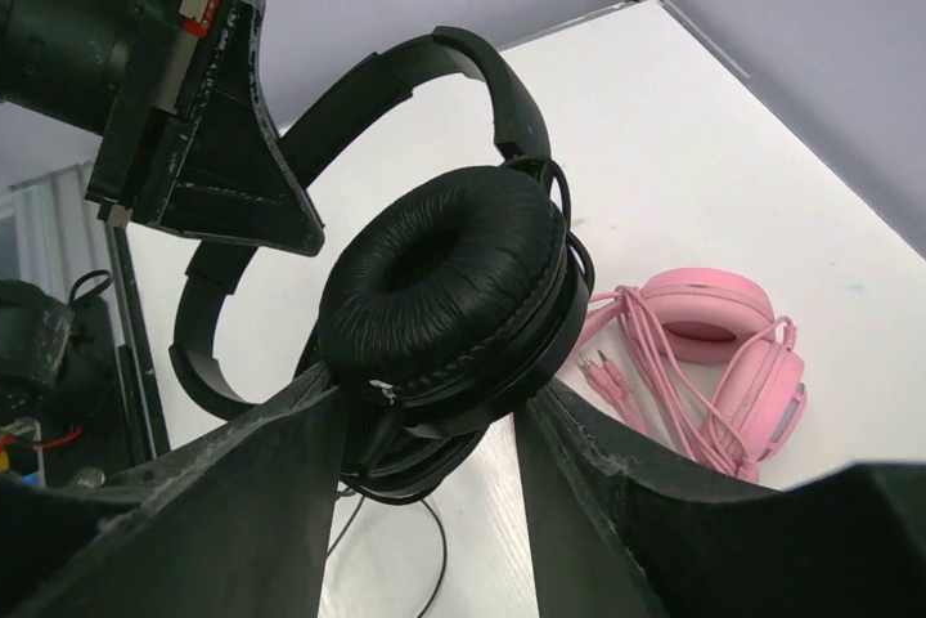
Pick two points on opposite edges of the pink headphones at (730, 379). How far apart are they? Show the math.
Physical size ≈ 14.1 cm
Endpoints: (639, 290), (787, 434)
Size in the image = √((787 - 639)² + (434 - 290)²) = 206 px
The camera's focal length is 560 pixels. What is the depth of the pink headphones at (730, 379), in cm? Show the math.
Depth = focal length × physical size / size in the image = 560 × 14.1 / 206 = 38.3 cm
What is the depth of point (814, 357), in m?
0.476
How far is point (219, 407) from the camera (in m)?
0.215
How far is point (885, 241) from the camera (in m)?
0.523
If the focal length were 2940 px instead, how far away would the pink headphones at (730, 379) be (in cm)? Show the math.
Depth = focal length × physical size / size in the image = 2940 × 14.1 / 206 = 201.2 cm
